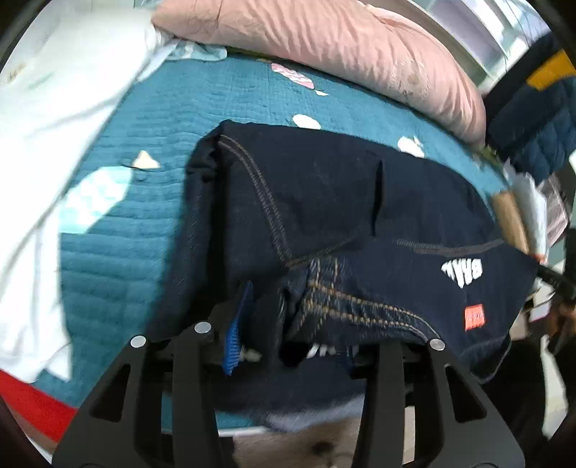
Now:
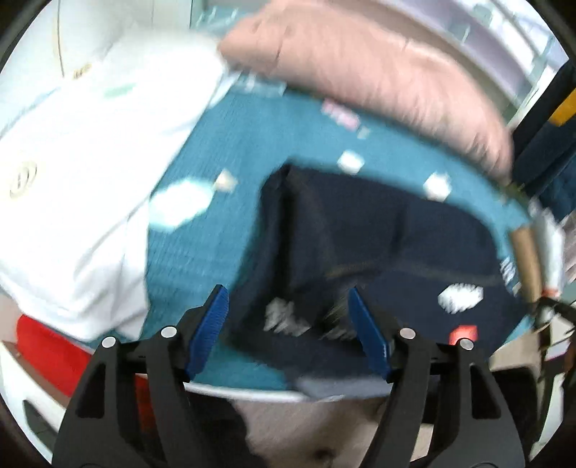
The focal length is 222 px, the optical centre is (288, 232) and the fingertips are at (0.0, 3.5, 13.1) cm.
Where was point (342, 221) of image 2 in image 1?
[295, 194]
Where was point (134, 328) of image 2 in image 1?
[60, 365]
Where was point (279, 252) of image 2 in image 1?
[210, 249]
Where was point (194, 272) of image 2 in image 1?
[108, 289]
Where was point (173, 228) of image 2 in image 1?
[83, 235]
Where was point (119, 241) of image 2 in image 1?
[31, 258]
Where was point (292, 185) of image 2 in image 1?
[226, 152]
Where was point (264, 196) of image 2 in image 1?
[189, 174]
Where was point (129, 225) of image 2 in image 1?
[40, 236]
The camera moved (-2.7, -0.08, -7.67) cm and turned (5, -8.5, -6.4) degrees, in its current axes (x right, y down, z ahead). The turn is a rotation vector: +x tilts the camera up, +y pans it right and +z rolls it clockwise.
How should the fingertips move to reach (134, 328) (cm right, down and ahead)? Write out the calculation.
Match in image 1: (60, 365)
Lens distortion: too large to triangulate
Depth by eye: about 17.2 cm
Right of the camera: about -15.9 cm
Down from the camera: about 9.9 cm
From the fingertips = (right, down, depth) - fingertips = (-15.9, 9.9, 17.2) - (0.0, 3.5, 13.1) = (-15.9, 6.4, 4.1) cm
Is that point where the fingertips would close? no
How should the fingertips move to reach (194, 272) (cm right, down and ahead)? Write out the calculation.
Match in image 1: (108, 289)
Lens distortion: too large to triangulate
Depth by eye: about 22.2 cm
Right of the camera: about -10.1 cm
Down from the camera: about 4.3 cm
From the fingertips = (right, down, depth) - fingertips = (-10.1, 4.3, 22.2) - (0.0, 3.5, 13.1) = (-10.1, 0.8, 9.1) cm
Is that point where the fingertips would close? no
